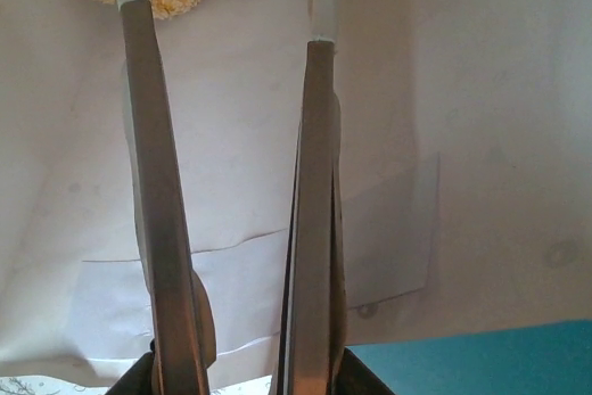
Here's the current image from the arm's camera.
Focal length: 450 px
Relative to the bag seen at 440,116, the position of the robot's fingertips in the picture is lower.
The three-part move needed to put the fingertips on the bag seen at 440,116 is 10.0 cm right, 1.9 cm up and 15.2 cm forward.
